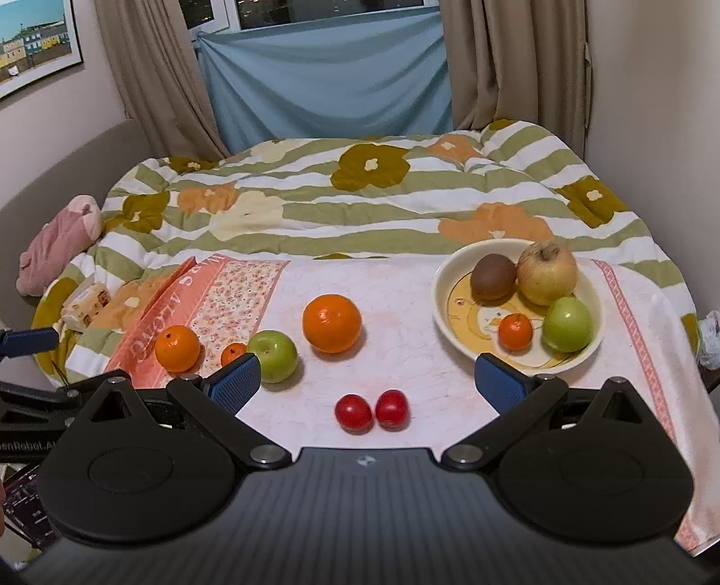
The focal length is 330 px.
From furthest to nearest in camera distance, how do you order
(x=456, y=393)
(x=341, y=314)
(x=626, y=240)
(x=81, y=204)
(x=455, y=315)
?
(x=81, y=204) → (x=626, y=240) → (x=455, y=315) → (x=341, y=314) → (x=456, y=393)

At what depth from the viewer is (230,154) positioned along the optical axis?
151.3 centimetres

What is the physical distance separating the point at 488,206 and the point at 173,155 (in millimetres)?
1510

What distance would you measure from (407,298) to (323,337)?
12.1 cm

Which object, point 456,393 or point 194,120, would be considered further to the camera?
point 194,120

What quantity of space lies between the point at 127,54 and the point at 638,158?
223.9 centimetres

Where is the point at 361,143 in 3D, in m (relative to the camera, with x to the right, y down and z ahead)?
(-0.012, -0.474, 1.116)

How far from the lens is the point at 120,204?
1030 millimetres

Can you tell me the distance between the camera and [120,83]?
3.719ft

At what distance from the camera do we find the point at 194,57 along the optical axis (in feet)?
3.809

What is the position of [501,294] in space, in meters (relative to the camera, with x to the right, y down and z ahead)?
(0.152, 0.018, 0.355)

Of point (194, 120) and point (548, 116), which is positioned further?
point (194, 120)

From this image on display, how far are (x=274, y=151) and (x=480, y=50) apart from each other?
904 millimetres

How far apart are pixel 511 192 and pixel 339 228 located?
1.579 ft

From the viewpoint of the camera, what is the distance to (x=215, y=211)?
101.0cm

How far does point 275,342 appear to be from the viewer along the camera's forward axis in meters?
0.314

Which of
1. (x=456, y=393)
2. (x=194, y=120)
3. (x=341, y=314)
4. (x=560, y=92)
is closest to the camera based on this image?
(x=456, y=393)

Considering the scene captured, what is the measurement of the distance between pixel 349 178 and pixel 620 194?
1.061 meters

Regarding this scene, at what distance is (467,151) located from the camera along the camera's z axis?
3.680 ft

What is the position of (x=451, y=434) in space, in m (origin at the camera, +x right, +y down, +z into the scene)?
(0.076, 0.139, 0.268)

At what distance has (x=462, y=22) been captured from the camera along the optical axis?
946 mm

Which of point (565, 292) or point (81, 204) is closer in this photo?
point (565, 292)

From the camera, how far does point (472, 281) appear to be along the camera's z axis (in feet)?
1.207
